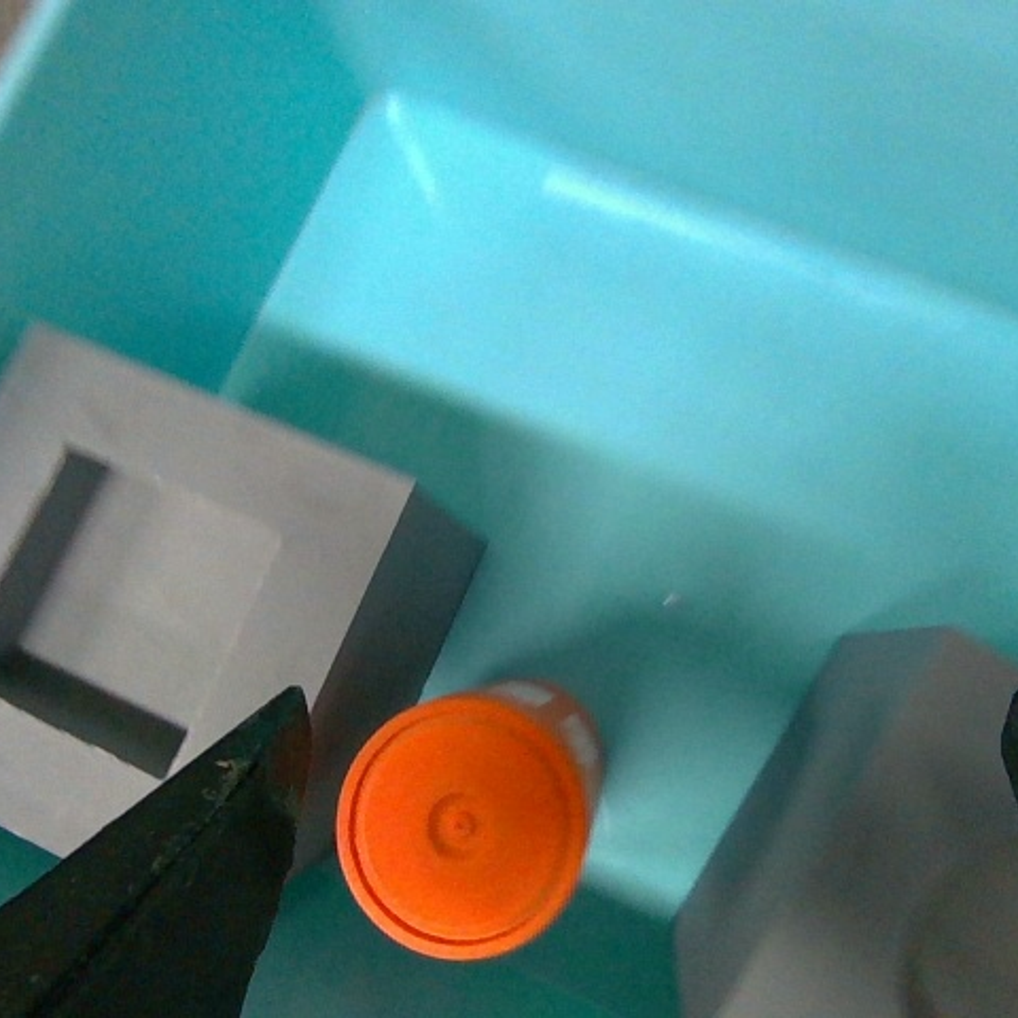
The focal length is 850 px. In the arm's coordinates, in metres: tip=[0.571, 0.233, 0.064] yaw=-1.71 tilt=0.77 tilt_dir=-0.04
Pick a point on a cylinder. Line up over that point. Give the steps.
Cylinder: pixel (465, 823)
Spot straight below the gripper: (641, 717)
Error right in the image ≈ -0.031 m
Error up in the image ≈ -0.019 m
Image right, in the arm's axes = (cos(yaw), sin(yaw)) = (cos(-1.71), sin(-1.71)) = (-0.139, -0.990)
Image up, in the arm's axes = (-sin(yaw), cos(yaw)) = (0.990, -0.139)
Move = error right × image right + error up × image up = -0.031 × (-0.139, -0.990) + (-0.019) × (0.990, -0.139) = (-0.015, 0.033) m
Target = tip + move = (0.571, 0.233) + (-0.015, 0.033) = (0.556, 0.266) m
Distance to move = √((-0.015)² + 0.033²) = 0.036 m
Lined up before the move (within 0.02 m)? 0.036 ≥ 0.02, so no
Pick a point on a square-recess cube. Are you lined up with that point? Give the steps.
Square-recess cube: pixel (143, 607)
Spot straight below the gripper: (641, 717)
Error right in the image ≈ -0.103 m
Error up in the image ≈ 0.020 m
Image right, in the arm's axes = (cos(yaw), sin(yaw)) = (cos(-1.71), sin(-1.71)) = (-0.139, -0.990)
Image up, in the arm's axes = (-sin(yaw), cos(yaw)) = (0.990, -0.139)
Move = error right × image right + error up × image up = -0.103 × (-0.139, -0.990) + 0.020 × (0.990, -0.139) = (0.034, 0.099) m
Target = tip + move = (0.571, 0.233) + (0.034, 0.099) = (0.605, 0.332) m
Distance to move = √(0.034² + 0.099²) = 0.105 m
Lined up (within 0.02 m)? 0.105 ≥ 0.02, so no
